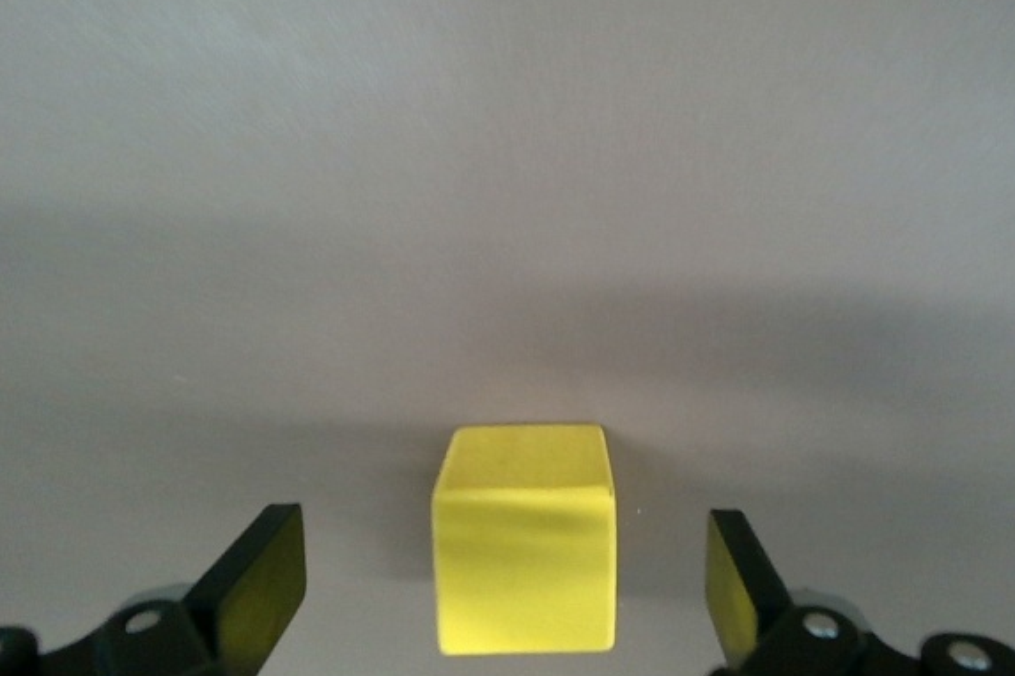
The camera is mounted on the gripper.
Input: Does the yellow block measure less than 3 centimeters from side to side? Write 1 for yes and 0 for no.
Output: 0
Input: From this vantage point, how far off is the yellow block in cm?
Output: 18.3 centimeters
